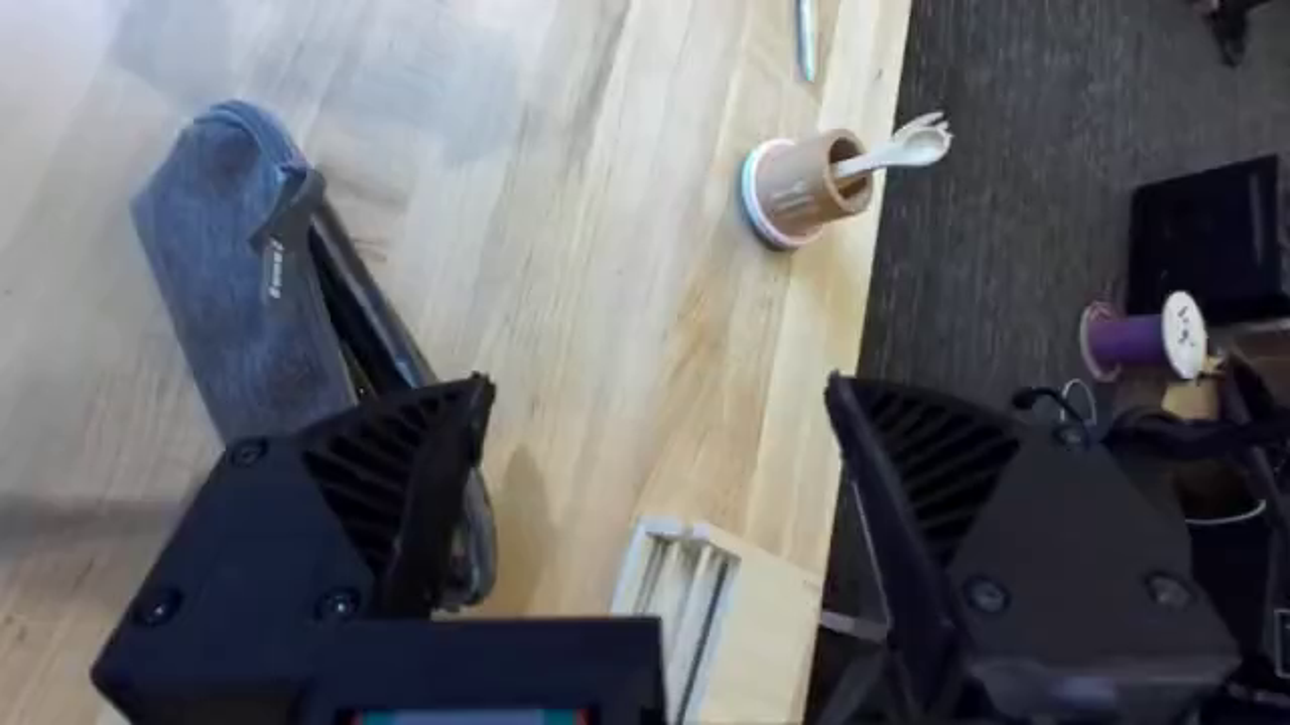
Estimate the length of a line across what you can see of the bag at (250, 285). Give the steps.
Physical span ≈ 8.3 cm
Edge pixels: (174, 328), (345, 232)
Apparent span = √((345 − 174)² + (328 − 232)²) = 196 px
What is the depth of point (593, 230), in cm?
45.4
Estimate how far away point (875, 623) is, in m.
1.505
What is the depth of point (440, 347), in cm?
39.1
